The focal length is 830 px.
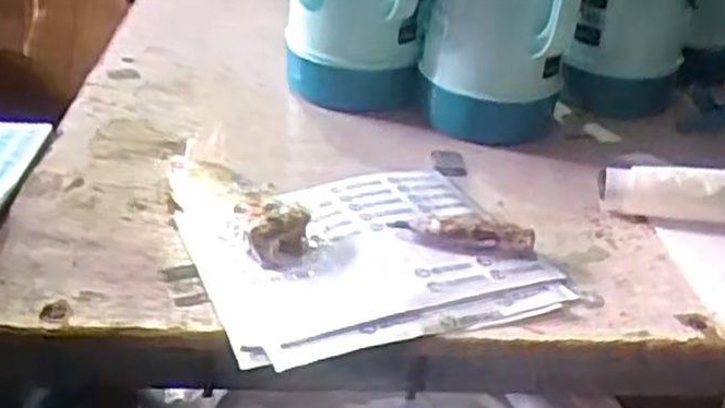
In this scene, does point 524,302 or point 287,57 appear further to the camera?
point 287,57

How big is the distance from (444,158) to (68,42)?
0.674 m

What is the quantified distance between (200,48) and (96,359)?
52.7 centimetres

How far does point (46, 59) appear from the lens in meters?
1.277

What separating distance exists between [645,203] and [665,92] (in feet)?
0.988

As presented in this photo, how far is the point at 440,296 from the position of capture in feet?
2.033

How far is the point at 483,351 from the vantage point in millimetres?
593

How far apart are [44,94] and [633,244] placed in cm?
96.9

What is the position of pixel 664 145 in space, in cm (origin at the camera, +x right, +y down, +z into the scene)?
(33.3, -6.4, 90.9)

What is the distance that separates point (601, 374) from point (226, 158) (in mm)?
410

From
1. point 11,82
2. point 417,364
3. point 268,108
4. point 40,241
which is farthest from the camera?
point 11,82

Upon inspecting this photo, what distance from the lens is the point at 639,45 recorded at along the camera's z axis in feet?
3.109

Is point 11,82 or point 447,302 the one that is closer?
point 447,302

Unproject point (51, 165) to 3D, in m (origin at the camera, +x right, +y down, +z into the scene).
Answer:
(-0.273, -0.033, 0.747)

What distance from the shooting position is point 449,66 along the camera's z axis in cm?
94.9

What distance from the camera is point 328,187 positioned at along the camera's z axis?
2.466ft

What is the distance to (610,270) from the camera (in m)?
0.693

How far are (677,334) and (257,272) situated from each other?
1.056ft

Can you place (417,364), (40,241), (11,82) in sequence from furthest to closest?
(11,82), (40,241), (417,364)

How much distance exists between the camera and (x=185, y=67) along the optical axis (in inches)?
38.61

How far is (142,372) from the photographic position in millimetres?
576

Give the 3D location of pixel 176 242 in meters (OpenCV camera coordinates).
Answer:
(-0.147, 0.031, 0.667)

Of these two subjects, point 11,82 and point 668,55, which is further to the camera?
point 11,82
